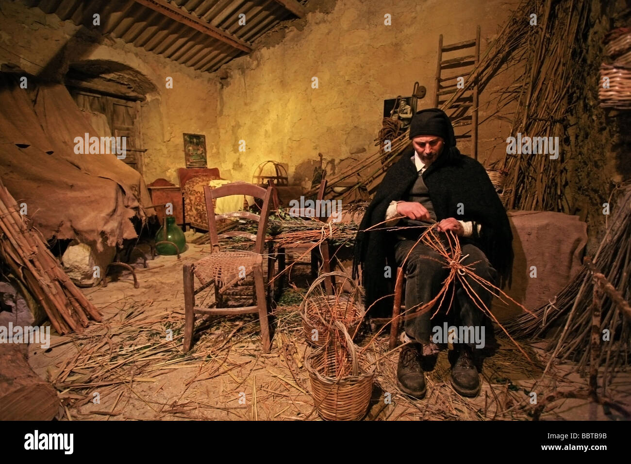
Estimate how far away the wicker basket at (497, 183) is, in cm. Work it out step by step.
Opposite edges: (499, 170), (499, 194)
True span ≈ 24.9 cm
Apparent span = 194 - 170 = 24 px
Focal length ≈ 300 px
Distance from the camera = focal length × true span / apparent span = 300 × 24.9 / 24 = 311.2 cm
